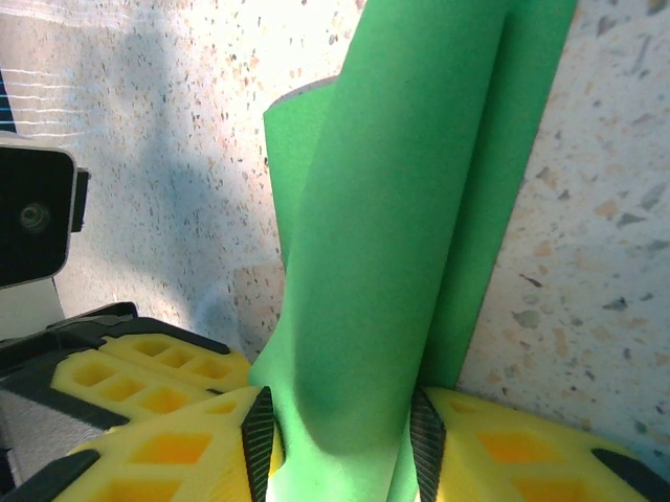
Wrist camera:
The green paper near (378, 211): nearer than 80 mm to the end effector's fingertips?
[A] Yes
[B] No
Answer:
A
